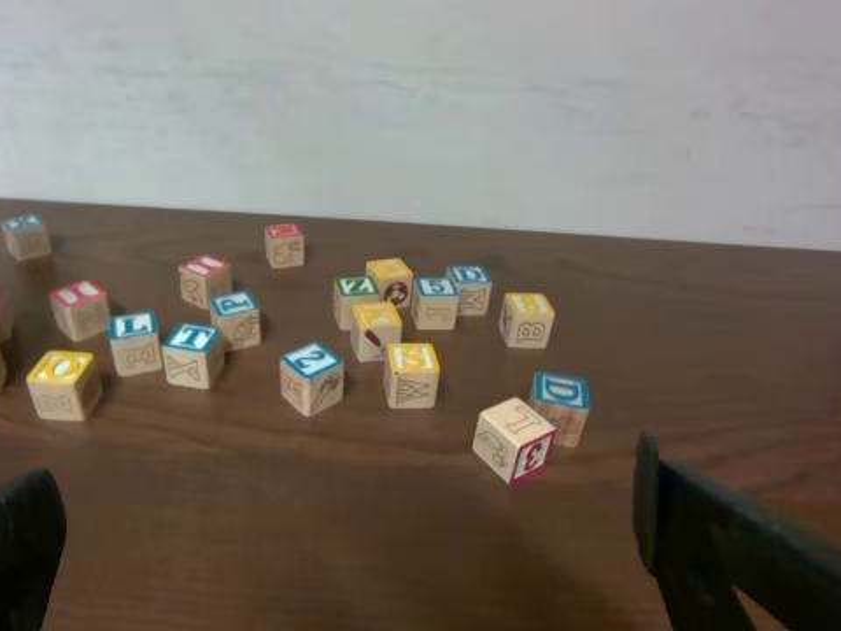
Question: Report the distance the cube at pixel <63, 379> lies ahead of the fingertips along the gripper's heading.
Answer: About 207 millimeters.

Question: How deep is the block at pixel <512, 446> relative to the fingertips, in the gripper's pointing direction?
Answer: About 168 millimeters.

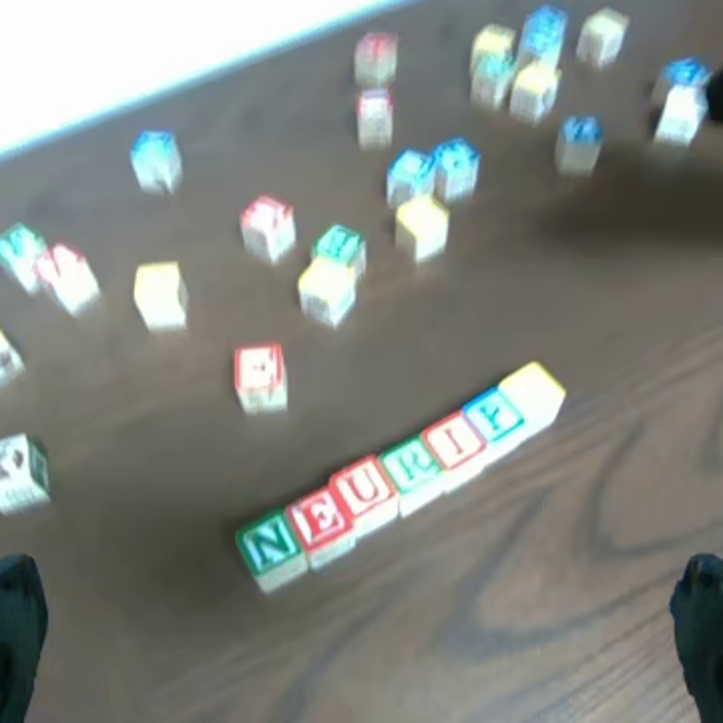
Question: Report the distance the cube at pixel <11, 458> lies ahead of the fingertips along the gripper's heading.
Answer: About 251 millimeters.

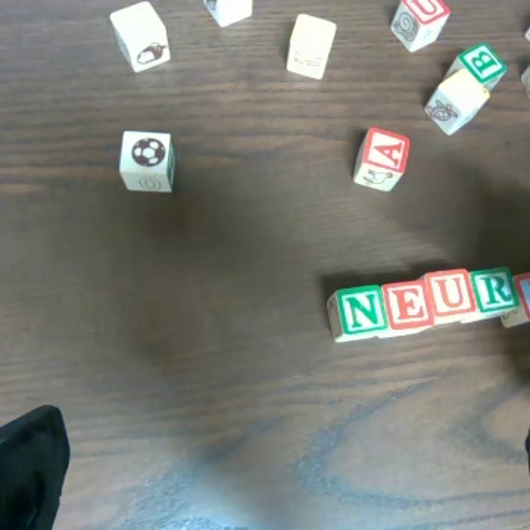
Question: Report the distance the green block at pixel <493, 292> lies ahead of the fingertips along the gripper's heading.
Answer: About 201 millimeters.

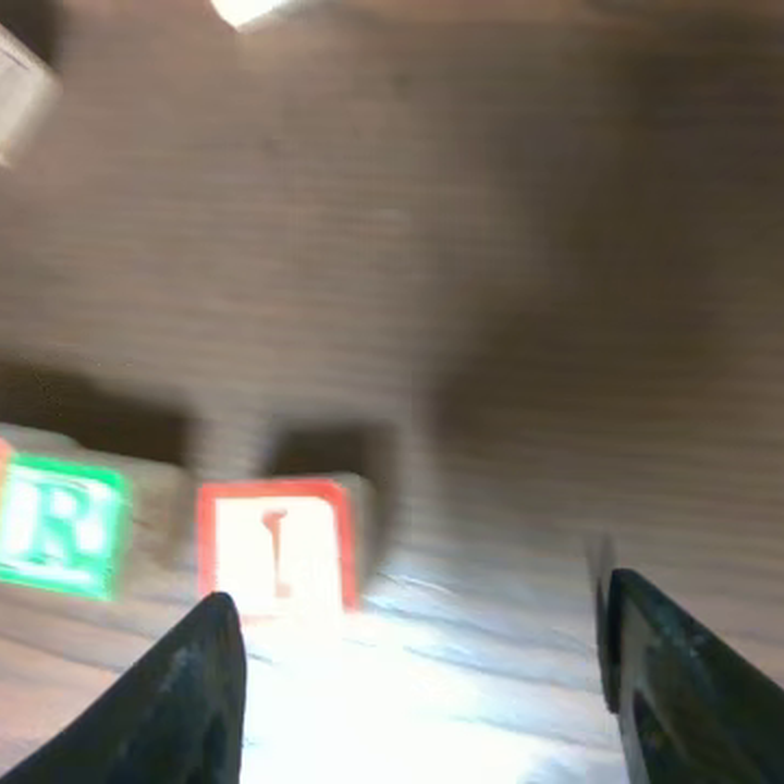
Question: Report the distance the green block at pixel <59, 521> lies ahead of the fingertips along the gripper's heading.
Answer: About 53 millimeters.

